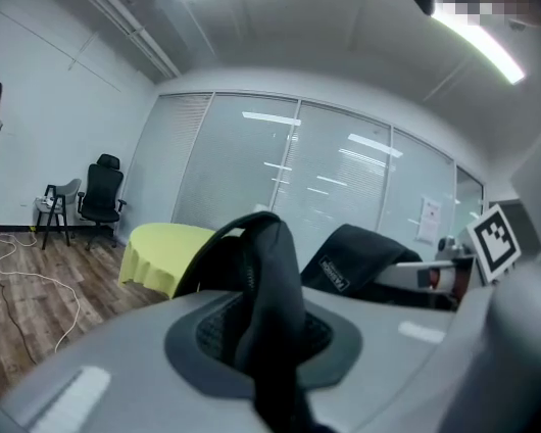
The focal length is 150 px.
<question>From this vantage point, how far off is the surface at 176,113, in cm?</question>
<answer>162.5 centimetres</answer>
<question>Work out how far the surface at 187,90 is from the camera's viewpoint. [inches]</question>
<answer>62.8 inches</answer>
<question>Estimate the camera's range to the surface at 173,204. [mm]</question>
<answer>1602 millimetres</answer>
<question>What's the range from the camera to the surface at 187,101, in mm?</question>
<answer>1614 millimetres</answer>
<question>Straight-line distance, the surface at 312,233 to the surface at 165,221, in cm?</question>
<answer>167.6 centimetres</answer>
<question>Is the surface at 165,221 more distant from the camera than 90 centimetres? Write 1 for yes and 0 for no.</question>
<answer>1</answer>
